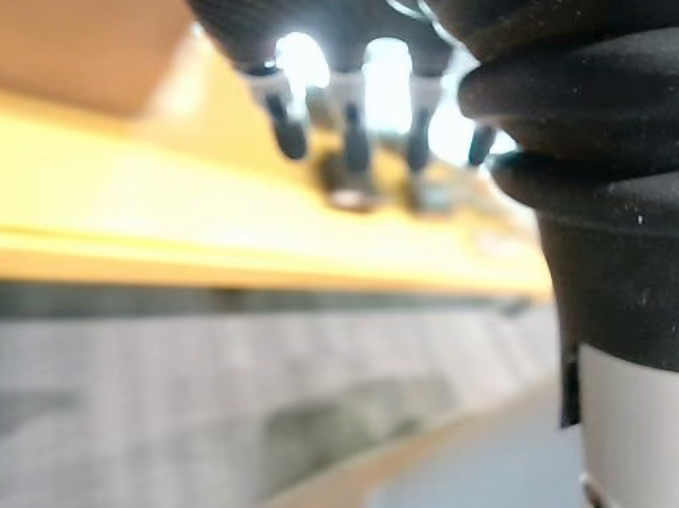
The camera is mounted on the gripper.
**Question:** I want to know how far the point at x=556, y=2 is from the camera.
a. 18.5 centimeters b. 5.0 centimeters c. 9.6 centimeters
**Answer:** b. 5.0 centimeters

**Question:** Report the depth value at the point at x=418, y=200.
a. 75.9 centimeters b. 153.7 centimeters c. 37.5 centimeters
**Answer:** a. 75.9 centimeters

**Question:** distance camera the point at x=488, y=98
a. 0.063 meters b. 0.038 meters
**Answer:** a. 0.063 meters

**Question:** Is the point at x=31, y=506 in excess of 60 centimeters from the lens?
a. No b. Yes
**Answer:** a. No

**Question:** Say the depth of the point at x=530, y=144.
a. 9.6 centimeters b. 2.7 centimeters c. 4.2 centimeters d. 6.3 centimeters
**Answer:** d. 6.3 centimeters

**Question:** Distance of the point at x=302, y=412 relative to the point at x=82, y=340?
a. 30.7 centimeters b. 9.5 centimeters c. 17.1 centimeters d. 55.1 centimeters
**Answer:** a. 30.7 centimeters

